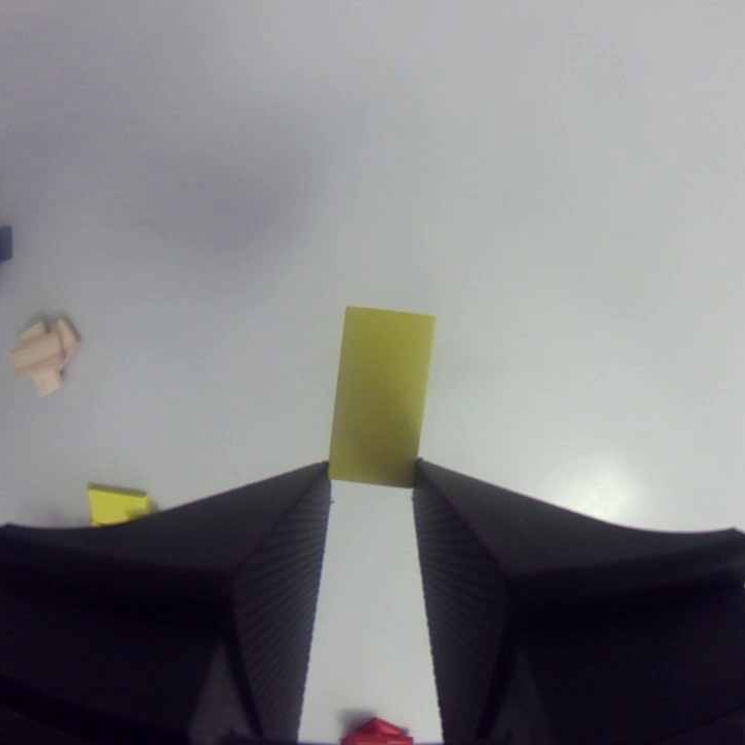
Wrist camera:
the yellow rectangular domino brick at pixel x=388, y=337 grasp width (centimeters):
2.4
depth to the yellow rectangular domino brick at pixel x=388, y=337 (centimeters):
12.5
